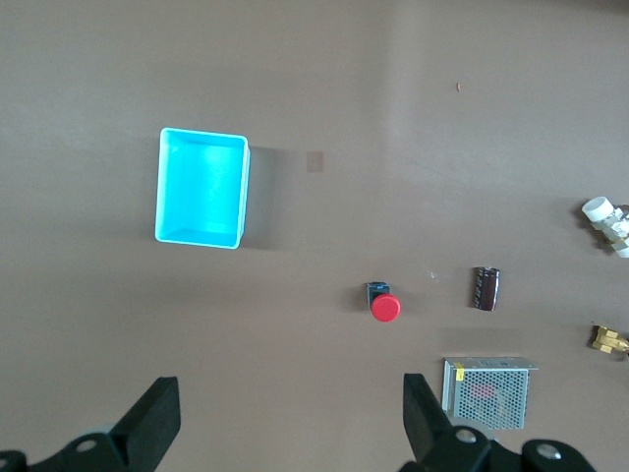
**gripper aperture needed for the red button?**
0.039 m

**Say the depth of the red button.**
0.501 m

